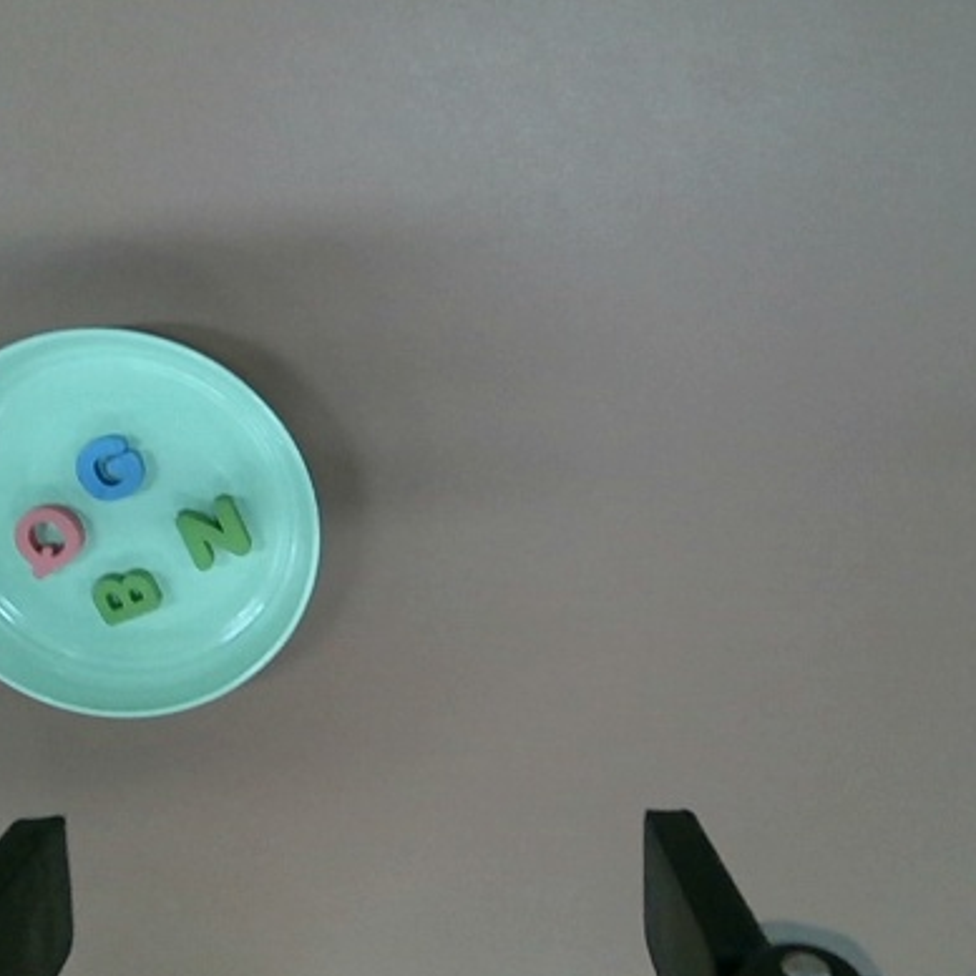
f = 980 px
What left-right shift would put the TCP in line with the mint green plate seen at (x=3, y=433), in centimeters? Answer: Roughly 18.9 centimeters to the left.
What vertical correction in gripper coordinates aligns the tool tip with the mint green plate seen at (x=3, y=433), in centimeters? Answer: Move the gripper 4.3 centimeters up.
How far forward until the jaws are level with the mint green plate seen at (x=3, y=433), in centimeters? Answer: 31.6 centimeters forward.
